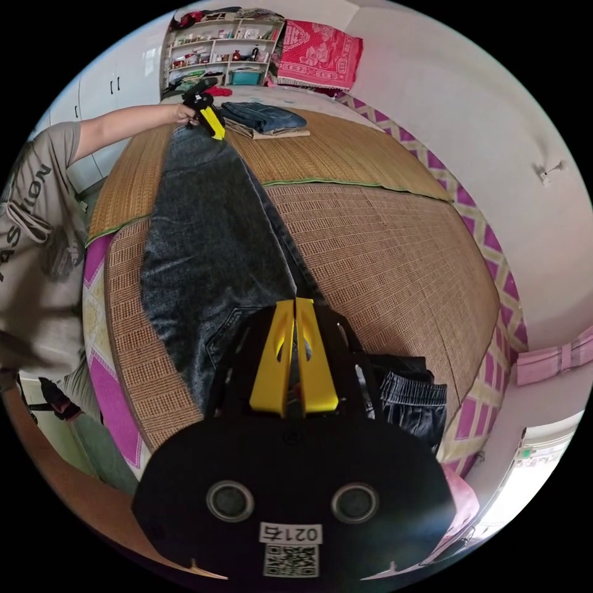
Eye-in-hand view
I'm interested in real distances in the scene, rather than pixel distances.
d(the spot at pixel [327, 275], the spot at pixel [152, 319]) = 36.1 centimetres
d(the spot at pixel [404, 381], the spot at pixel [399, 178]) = 94.5 centimetres
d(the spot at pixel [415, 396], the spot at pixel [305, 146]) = 86.4 centimetres
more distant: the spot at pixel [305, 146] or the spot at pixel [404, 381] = the spot at pixel [305, 146]
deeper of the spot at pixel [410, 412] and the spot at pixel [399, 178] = the spot at pixel [399, 178]
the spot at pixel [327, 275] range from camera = 38.0 centimetres
